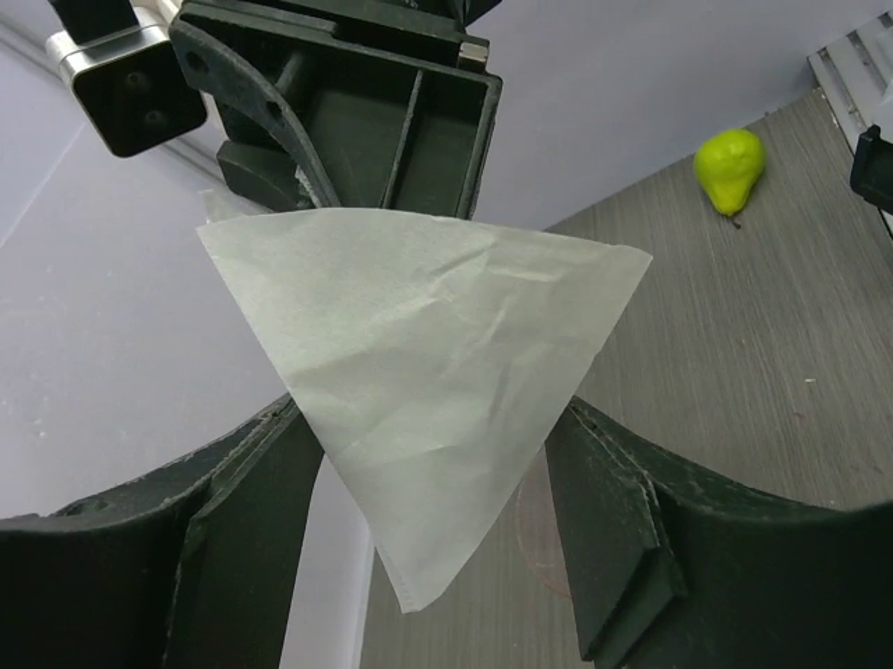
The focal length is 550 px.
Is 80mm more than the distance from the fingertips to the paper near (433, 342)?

yes

